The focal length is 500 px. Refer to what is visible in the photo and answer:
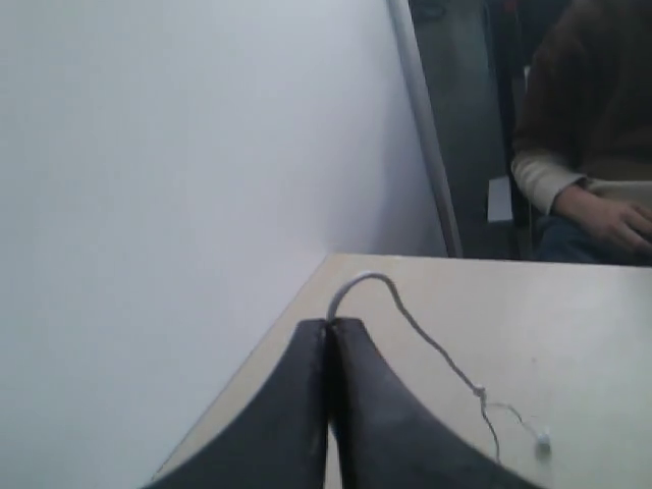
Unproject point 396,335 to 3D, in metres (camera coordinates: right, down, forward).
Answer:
(0.106, 0.166, 0.729)

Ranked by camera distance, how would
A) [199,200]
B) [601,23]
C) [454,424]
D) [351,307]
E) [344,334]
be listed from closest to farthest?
[344,334], [454,424], [199,200], [351,307], [601,23]

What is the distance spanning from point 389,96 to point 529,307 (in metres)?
0.666

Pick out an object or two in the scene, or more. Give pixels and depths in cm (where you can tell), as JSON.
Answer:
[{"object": "cable", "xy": [429, 341]}, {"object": "seated person", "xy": [590, 154], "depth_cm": 103.8}, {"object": "earbud", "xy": [541, 440], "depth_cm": 53.6}]

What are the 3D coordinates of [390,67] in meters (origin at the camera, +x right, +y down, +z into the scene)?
(0.161, -0.370, 1.210)

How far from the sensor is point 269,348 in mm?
782

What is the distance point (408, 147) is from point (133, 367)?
2.962 feet

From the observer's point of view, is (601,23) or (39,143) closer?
(39,143)

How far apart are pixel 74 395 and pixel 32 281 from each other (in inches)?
5.56

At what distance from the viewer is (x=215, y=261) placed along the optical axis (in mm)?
731

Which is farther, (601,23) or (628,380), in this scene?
(601,23)

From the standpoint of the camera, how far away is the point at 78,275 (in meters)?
0.559

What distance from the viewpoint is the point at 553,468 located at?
50.8 cm

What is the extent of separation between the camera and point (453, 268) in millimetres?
828

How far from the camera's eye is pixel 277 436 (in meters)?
0.070

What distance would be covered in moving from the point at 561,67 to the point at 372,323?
2.299ft

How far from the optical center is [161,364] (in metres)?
0.658

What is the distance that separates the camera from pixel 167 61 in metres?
0.648
